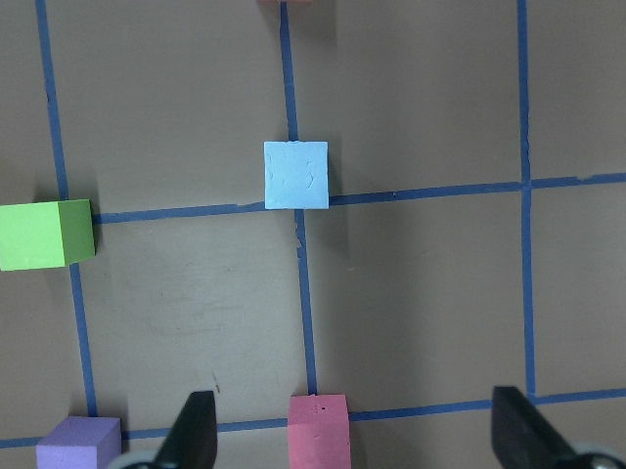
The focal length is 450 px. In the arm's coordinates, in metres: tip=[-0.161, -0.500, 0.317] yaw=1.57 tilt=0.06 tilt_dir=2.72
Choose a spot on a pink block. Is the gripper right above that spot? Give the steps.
Pink block: at (319, 430)
Where the gripper would land: (322, 273)
Gap right in the picture ≈ -0.007 m
Gap up in the picture ≈ -0.146 m
Picture right, in the arm's axes = (cos(yaw), sin(yaw)) = (cos(1.57), sin(1.57)) = (0.001, 1.000)
Picture up, in the arm's axes = (-sin(yaw), cos(yaw)) = (-1.000, 0.001)
Move = gap right × picture right + gap up × picture up = -0.007 × (0.001, 1.000) + (-0.146) × (-1.000, 0.001) = (0.146, -0.007) m
Goal = tip + move = (-0.161, -0.500) + (0.146, -0.007) = (-0.015, -0.507) m
Distance to move = √(0.146² + (-0.007)²) = 0.146 m
Lined up (within 0.02 m)? 0.146 ≥ 0.02, so no
